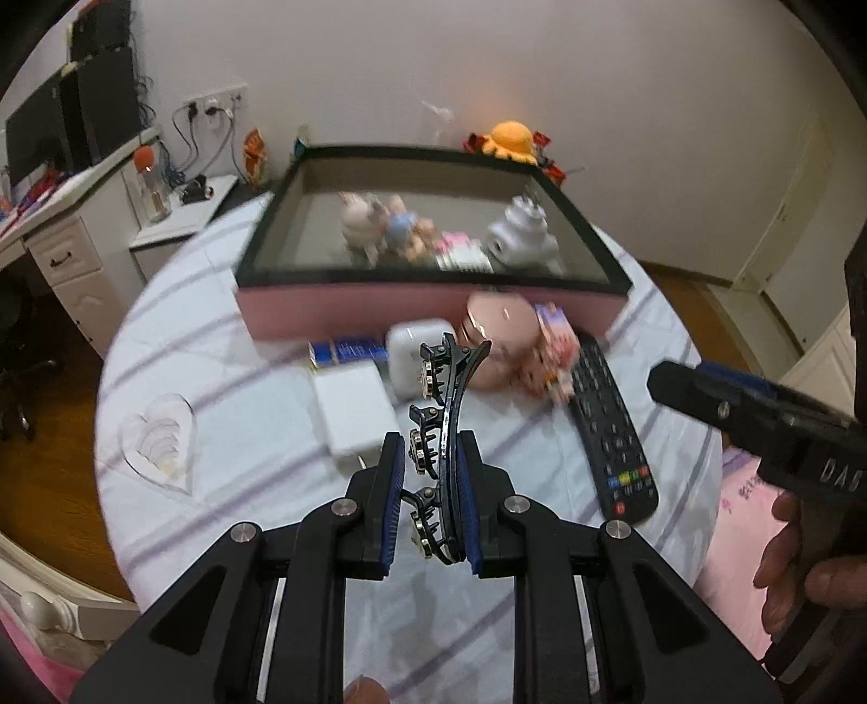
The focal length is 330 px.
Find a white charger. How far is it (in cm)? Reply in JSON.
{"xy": [355, 412], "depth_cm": 17.5}
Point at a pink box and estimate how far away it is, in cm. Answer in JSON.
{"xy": [434, 312], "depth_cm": 21.9}
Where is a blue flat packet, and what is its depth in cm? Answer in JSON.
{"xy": [347, 352], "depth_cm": 20.6}
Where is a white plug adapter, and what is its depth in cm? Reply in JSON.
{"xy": [521, 239], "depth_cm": 27.3}
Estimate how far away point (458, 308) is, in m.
0.22
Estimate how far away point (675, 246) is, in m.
1.59
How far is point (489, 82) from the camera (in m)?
0.86
